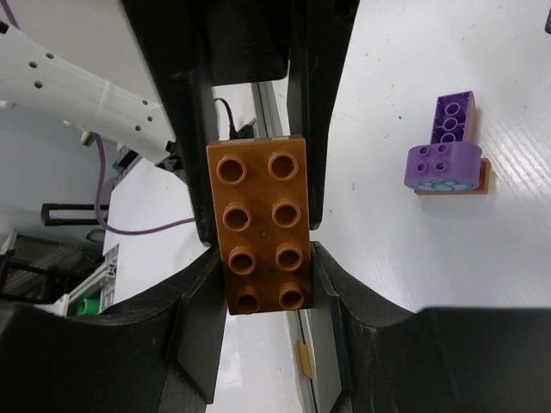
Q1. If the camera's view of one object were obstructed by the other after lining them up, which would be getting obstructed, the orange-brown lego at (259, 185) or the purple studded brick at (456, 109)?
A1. the purple studded brick

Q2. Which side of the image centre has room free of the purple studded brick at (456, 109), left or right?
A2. left

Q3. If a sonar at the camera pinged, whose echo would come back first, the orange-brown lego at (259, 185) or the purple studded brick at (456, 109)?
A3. the orange-brown lego

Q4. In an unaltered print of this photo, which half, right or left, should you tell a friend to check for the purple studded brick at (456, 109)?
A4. right

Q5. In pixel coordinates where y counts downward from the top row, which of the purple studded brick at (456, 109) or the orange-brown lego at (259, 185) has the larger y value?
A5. the orange-brown lego

